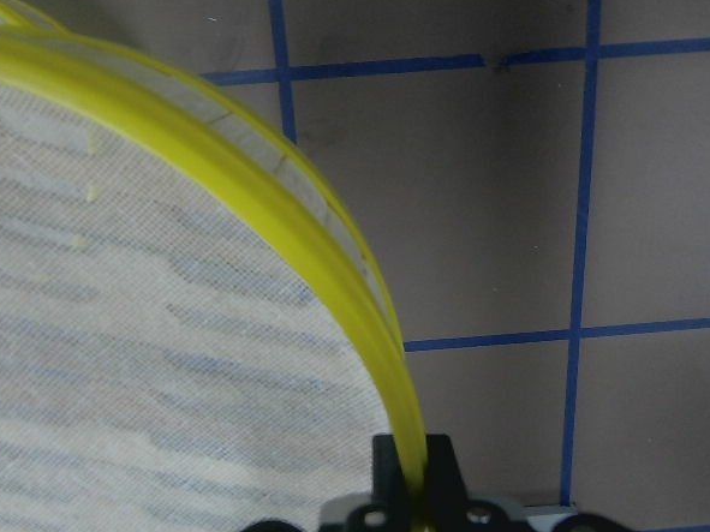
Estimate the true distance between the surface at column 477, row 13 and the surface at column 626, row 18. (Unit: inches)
4.5 in
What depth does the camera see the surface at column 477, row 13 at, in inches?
16.1 in
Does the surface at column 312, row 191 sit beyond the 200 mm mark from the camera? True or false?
false
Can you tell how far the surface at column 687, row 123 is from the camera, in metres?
0.433 m
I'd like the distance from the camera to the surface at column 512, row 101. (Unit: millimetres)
428 mm
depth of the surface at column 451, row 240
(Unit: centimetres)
46.6 cm
